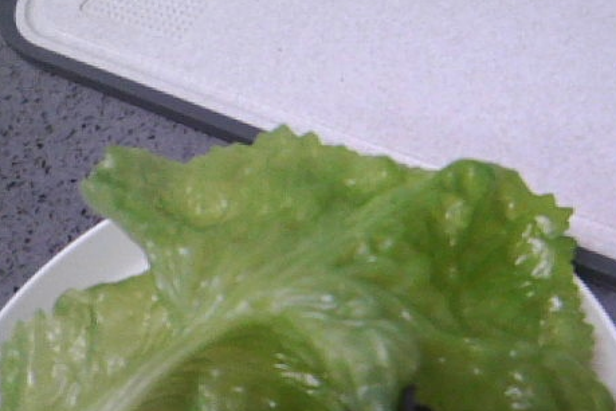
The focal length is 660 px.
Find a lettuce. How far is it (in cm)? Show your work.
Position in the image: (321, 277)
Endpoints: (2, 387), (578, 306)
Size in pixels = sqrt((578 - 2)^2 + (387 - 306)^2) = 582 px
Physical size ≈ 12.3 cm
Depth = focal length * physical size / size in pixels = 660 * 12.3 / 582 = 13.9 cm
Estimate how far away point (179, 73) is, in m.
0.242
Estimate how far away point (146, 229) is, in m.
0.136
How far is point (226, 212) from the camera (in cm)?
14.3
